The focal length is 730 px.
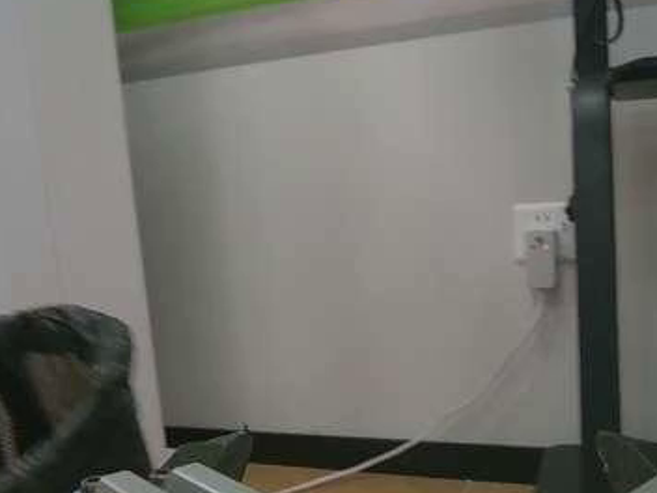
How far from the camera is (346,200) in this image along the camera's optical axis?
1.18 metres

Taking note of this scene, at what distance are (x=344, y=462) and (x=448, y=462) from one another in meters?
0.18

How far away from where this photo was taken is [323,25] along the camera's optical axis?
1.15 m

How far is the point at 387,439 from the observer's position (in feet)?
3.94

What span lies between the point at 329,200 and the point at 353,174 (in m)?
0.06

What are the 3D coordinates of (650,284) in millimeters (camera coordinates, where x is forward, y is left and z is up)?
(996, -455, -54)

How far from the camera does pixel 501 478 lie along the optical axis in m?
1.12

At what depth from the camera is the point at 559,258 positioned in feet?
3.38

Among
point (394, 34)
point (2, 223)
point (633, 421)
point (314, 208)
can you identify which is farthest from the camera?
point (314, 208)

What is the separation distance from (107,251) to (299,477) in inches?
20.05

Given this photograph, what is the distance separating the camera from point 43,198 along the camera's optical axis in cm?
88.5

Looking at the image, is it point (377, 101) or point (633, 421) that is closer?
point (633, 421)

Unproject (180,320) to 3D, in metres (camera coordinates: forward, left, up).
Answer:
(1.340, 0.265, -0.134)

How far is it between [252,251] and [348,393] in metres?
0.29

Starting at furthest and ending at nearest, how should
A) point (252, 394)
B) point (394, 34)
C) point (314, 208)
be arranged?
point (252, 394)
point (314, 208)
point (394, 34)

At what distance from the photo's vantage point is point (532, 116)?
103.7 cm

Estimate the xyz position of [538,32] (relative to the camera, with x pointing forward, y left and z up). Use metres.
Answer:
(1.020, -0.297, 0.301)

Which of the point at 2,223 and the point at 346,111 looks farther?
the point at 346,111

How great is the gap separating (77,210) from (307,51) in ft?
1.47

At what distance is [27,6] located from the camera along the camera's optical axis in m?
0.88

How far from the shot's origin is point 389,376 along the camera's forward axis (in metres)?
1.19

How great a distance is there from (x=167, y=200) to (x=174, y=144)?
0.10 m
